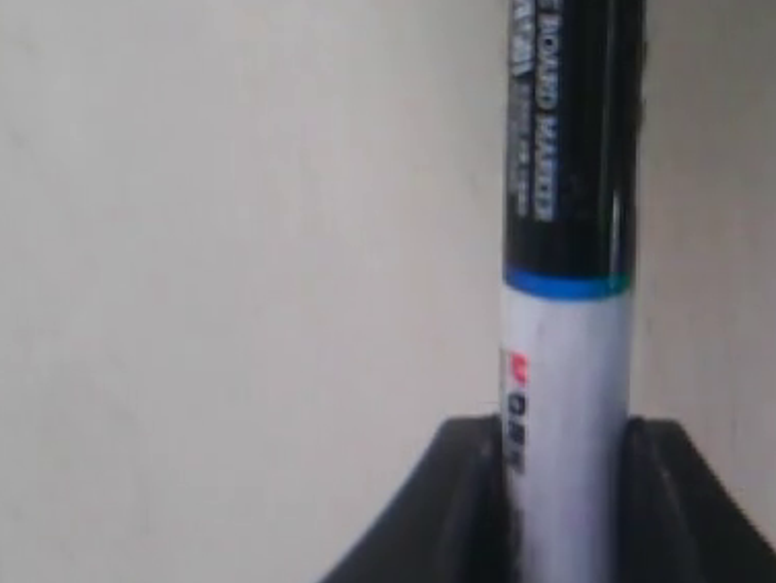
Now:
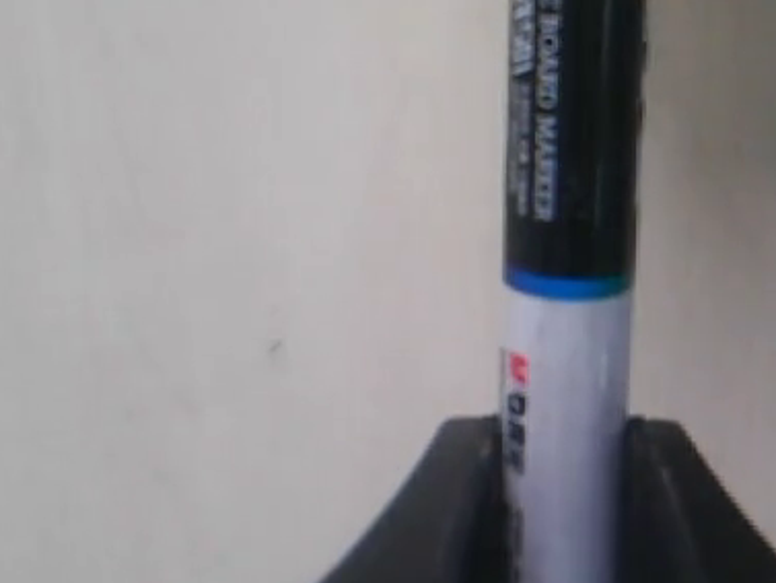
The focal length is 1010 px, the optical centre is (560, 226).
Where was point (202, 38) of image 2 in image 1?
out of view
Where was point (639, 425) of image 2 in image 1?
on the gripper
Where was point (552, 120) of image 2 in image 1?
moved
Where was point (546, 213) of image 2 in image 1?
moved
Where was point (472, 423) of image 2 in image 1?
on the gripper
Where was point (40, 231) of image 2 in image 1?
out of view
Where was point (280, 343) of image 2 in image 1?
out of view
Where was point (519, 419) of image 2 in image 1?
moved
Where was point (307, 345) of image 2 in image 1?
out of view
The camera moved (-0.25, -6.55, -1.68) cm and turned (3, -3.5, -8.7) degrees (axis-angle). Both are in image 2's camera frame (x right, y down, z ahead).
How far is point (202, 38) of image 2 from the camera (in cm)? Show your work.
Match in image 1: out of view, so can't triangulate
Depth ≈ 17.6 cm
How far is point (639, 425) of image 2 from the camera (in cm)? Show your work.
Match in image 1: it moves with the camera, so can't triangulate
Depth ≈ 11.2 cm
